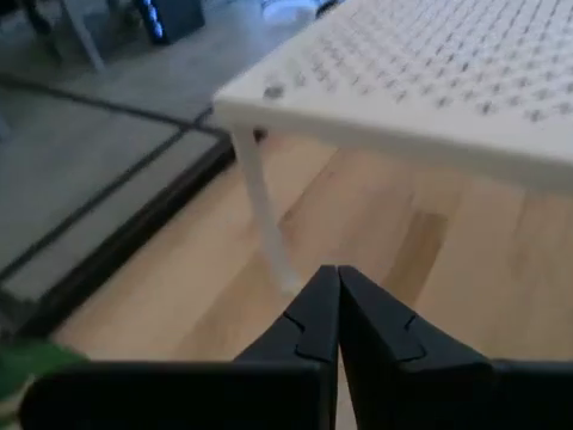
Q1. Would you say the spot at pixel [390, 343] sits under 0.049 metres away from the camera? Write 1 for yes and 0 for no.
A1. 0

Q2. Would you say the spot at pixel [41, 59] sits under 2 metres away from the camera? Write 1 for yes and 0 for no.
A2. 0

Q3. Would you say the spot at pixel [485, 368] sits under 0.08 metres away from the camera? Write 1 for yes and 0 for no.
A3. 1

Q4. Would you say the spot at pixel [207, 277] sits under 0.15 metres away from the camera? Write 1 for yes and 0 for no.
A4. 0

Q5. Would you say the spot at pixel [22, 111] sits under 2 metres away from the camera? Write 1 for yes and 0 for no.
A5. 0

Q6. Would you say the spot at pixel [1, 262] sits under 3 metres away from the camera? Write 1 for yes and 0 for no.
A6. 1

